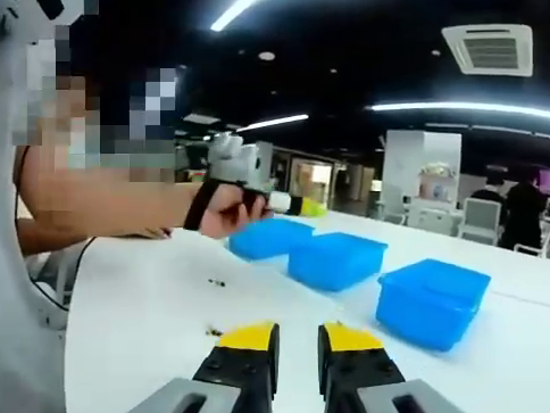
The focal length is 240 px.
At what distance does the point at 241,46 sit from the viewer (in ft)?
8.759

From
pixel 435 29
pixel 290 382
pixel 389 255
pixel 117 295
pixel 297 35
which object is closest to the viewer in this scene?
pixel 290 382

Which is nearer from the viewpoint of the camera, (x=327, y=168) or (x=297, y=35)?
(x=297, y=35)

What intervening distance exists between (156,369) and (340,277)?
0.865 ft

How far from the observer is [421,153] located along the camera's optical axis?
11.941ft

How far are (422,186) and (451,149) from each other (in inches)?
33.56

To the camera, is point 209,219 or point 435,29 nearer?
point 209,219

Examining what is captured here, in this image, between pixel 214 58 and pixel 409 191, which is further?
pixel 409 191

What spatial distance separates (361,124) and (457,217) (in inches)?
105.59

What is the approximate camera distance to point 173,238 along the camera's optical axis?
0.516 metres

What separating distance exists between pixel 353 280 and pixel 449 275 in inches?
6.19

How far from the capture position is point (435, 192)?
10.759 feet

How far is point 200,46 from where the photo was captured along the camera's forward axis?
2.677 meters

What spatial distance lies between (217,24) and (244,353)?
2934 millimetres

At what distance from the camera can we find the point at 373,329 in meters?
0.228

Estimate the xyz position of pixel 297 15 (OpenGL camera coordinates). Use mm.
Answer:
(172, 2000, -1913)

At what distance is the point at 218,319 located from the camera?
237 mm

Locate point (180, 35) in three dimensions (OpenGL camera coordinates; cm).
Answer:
(-130.5, 222.1, -237.9)

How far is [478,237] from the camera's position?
179.2cm

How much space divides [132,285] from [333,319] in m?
0.266

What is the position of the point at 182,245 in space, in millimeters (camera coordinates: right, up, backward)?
(-197, -80, -477)

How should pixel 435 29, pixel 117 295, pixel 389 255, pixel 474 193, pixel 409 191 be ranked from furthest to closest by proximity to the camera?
pixel 409 191 → pixel 474 193 → pixel 435 29 → pixel 389 255 → pixel 117 295

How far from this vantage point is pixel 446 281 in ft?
0.945
